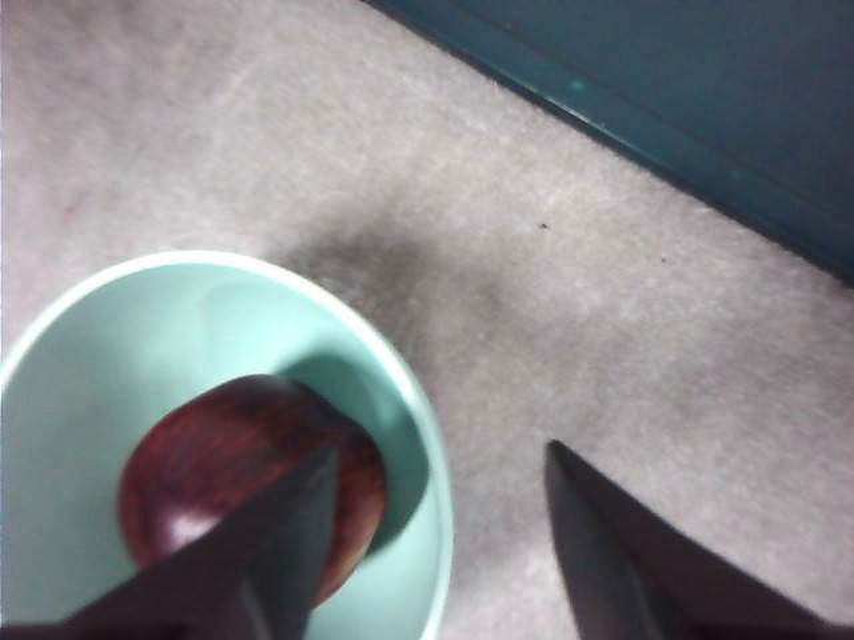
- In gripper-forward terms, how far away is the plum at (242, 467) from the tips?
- 8 mm
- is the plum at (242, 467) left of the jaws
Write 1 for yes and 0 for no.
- 1
